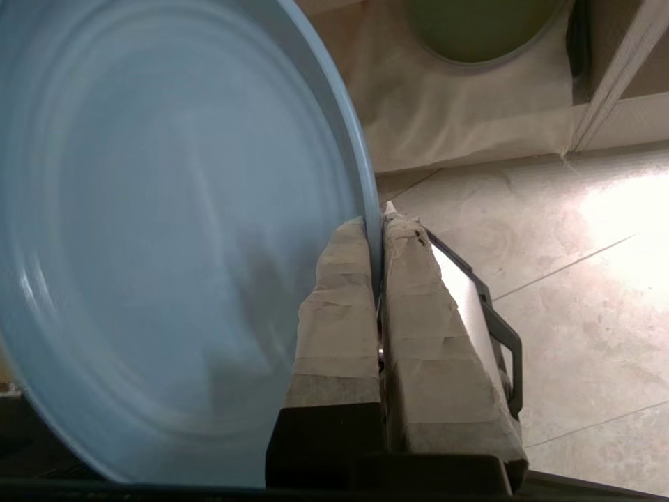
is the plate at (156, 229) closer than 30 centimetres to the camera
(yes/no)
Yes
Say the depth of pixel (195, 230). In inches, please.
7.0 inches from the camera.
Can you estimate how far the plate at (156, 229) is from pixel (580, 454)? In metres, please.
Straight line: 1.083 metres.
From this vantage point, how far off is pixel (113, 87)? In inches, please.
Its depth is about 6.7 inches.
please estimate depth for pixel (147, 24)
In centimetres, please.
About 15.5 centimetres from the camera.
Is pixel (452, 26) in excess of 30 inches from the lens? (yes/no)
No
